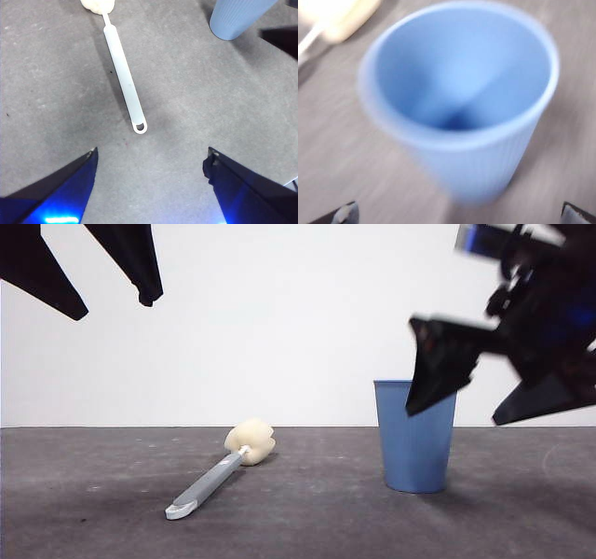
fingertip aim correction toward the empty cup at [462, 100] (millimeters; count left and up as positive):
-1, 37
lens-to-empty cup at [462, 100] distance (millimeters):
180
